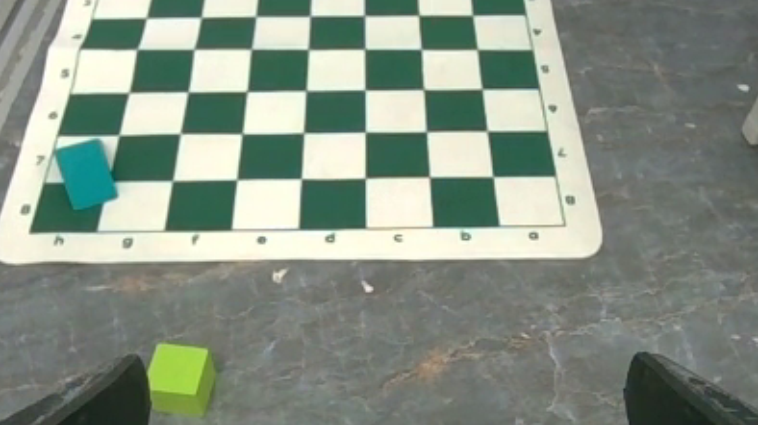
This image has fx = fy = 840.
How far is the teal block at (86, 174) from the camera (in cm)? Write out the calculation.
Physical size ≈ 3.5 cm
Opposite edges: (77, 144), (96, 205)
Apparent size = √((96 - 77)² + (205 - 144)²) = 64 px
Distance = focal length · physical size / apparent size = 840 · 3.5 / 64 = 45.9 cm
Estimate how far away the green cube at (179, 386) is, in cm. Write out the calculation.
Physical size ≈ 3.0 cm
Opposite edges: (177, 411), (184, 346)
Apparent size = √((184 - 177)² + (411 - 346)²) = 65 px
Distance = focal length · physical size / apparent size = 840 · 3.0 / 65 = 38.8 cm
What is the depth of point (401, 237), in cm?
45.9
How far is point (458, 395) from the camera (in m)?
0.404
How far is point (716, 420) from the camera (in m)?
0.110
